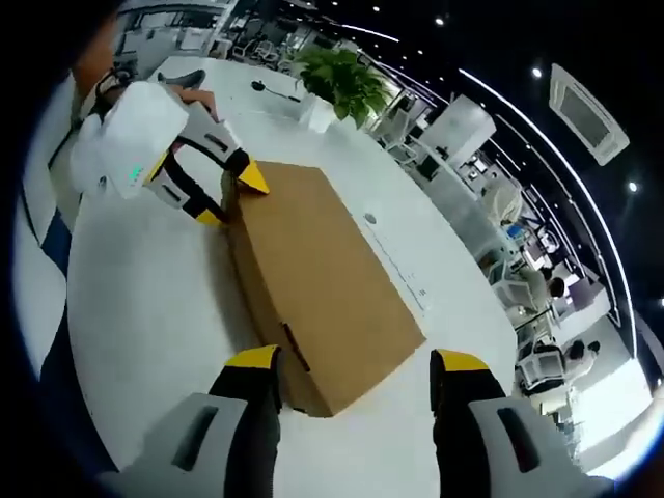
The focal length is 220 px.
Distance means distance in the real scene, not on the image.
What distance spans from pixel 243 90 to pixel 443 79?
5819 mm

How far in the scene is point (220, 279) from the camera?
0.769 feet

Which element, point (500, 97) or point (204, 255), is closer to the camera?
point (204, 255)

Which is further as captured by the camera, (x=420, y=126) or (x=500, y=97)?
(x=420, y=126)

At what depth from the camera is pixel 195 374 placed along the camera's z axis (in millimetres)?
155

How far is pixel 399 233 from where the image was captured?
569 millimetres

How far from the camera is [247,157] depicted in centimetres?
18.4

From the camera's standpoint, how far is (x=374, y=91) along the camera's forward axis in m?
0.550

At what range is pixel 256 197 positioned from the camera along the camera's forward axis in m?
0.215

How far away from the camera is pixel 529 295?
162.5 centimetres

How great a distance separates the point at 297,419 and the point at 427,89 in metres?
6.503

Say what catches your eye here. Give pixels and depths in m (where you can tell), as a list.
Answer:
- cardboard shoe box [322, 280]: 0.201 m
- white table [157, 311]

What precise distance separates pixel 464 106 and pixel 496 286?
465.5 centimetres

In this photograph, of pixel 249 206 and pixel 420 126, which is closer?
pixel 249 206

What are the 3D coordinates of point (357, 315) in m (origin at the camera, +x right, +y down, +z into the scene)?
(0.010, 0.058, 0.199)

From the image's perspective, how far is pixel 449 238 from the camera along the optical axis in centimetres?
81.9

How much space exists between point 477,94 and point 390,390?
20.320 feet

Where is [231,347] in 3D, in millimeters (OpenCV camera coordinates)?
(-125, 102, 198)
